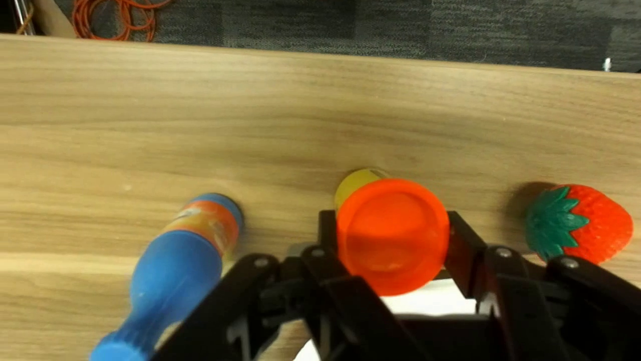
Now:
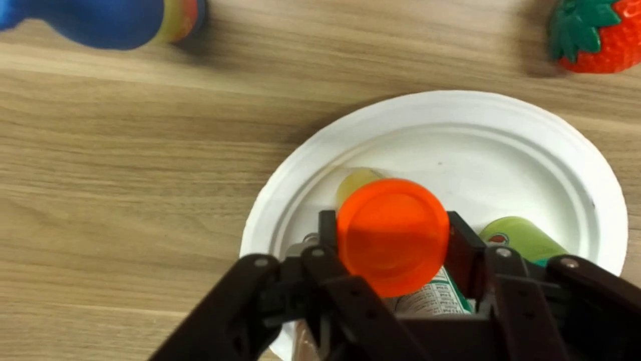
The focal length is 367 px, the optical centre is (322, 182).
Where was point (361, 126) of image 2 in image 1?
hidden
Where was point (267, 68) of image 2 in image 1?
hidden
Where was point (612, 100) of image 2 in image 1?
hidden
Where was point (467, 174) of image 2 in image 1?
hidden
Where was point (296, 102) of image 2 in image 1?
hidden
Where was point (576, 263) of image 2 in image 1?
on the gripper
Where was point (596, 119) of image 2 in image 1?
hidden
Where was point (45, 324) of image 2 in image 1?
out of view
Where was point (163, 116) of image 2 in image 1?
hidden
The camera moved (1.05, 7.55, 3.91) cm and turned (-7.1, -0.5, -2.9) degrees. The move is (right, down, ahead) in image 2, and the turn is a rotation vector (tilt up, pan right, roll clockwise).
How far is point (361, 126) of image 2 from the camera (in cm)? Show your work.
In image 1: hidden, so can't triangulate
Estimated depth: about 17.8 cm
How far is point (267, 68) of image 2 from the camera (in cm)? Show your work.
In image 1: hidden, so can't triangulate
Estimated depth: about 18.5 cm
